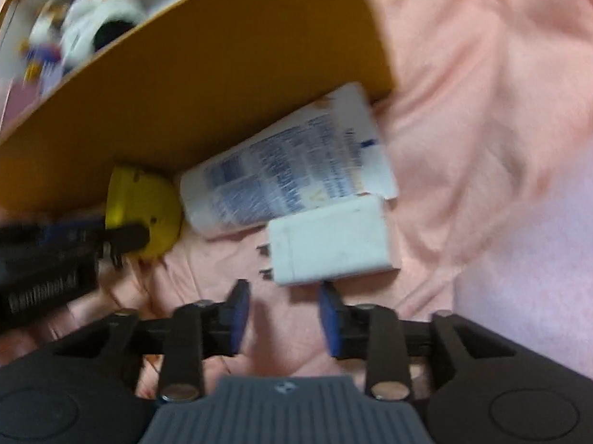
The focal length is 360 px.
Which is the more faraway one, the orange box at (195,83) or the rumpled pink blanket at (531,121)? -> Farther: the orange box
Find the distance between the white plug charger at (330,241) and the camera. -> About 15.4 centimeters from the camera.
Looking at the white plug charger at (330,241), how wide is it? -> Probably around 3.2 centimeters.
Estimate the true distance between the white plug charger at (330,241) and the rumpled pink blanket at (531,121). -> They're about 10.0 centimeters apart.
